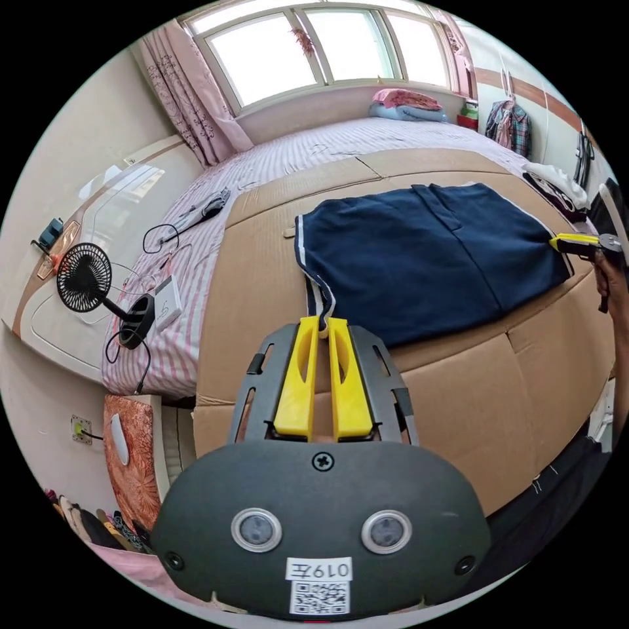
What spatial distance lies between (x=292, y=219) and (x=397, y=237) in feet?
0.876

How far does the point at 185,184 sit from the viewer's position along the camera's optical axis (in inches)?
43.03

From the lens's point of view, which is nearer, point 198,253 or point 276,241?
point 276,241

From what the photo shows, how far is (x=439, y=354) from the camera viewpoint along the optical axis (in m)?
0.207

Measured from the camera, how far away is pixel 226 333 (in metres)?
0.320

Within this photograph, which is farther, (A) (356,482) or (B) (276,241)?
(B) (276,241)

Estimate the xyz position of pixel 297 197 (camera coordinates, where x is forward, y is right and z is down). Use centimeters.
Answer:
(48.4, -5.9, -36.7)

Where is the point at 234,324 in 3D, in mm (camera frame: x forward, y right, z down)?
(324, -152, 8)

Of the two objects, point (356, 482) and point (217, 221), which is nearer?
point (356, 482)

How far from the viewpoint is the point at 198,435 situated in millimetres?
239

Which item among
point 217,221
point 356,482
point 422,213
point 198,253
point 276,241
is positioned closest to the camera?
point 356,482

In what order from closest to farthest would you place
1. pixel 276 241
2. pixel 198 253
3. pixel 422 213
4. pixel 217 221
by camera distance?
pixel 422 213, pixel 276 241, pixel 198 253, pixel 217 221

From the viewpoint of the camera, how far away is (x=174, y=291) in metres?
0.434

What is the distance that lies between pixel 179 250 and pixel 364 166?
763mm

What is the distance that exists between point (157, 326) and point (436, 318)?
0.608m

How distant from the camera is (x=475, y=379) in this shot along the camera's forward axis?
177mm

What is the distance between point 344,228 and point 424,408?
1.082 ft

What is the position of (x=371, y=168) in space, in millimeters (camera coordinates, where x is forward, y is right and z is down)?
(486, 184, -510)

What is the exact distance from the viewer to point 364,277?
0.901 feet

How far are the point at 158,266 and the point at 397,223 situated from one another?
2.791 feet

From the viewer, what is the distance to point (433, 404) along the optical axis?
0.183 m

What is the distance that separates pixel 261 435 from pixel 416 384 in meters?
0.203

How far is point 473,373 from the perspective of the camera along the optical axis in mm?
182
